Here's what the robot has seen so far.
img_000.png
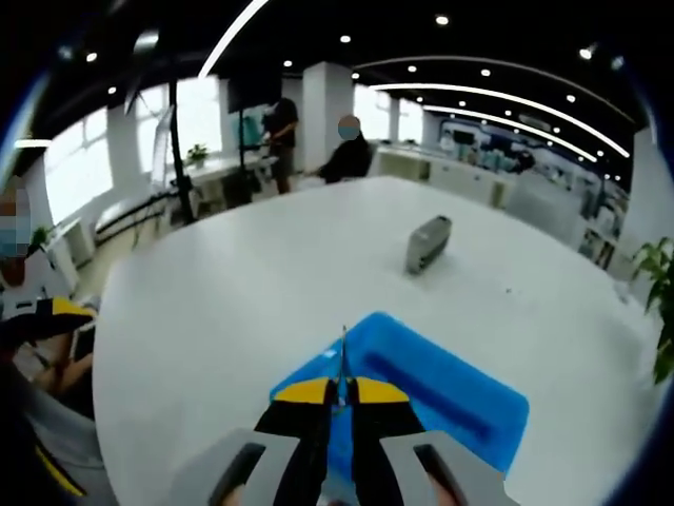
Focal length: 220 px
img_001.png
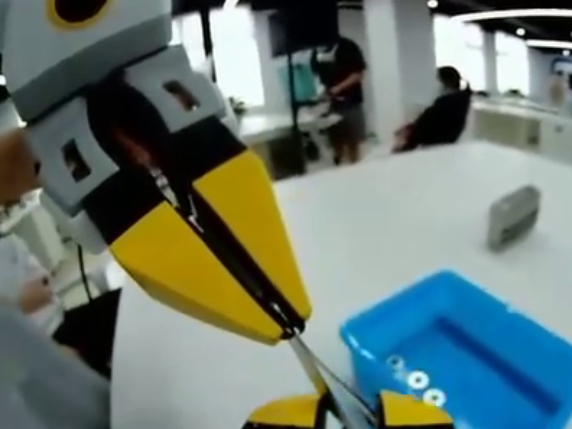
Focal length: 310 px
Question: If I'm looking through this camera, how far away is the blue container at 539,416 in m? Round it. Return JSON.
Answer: {"estimate_m": 0.13}

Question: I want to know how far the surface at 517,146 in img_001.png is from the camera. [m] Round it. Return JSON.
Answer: {"estimate_m": 2.72}

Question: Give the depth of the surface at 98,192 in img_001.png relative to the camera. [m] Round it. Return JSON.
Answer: {"estimate_m": 0.08}

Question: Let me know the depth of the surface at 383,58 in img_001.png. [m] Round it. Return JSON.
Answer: {"estimate_m": 3.42}

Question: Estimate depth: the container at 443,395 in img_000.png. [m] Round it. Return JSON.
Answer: {"estimate_m": 0.16}

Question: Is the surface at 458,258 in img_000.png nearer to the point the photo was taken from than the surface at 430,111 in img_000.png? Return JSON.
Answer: {"estimate": true}

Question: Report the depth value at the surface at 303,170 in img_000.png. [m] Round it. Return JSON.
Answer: {"estimate_m": 3.80}

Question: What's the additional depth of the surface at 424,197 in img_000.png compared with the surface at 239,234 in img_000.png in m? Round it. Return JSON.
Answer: {"estimate_m": 0.26}

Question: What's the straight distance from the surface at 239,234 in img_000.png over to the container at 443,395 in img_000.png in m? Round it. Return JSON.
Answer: {"estimate_m": 0.47}

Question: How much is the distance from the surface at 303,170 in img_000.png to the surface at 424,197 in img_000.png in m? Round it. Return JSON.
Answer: {"estimate_m": 3.60}

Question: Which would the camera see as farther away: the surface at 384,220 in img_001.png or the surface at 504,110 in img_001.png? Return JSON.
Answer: {"estimate": "surface at 504,110 in img_001.png"}

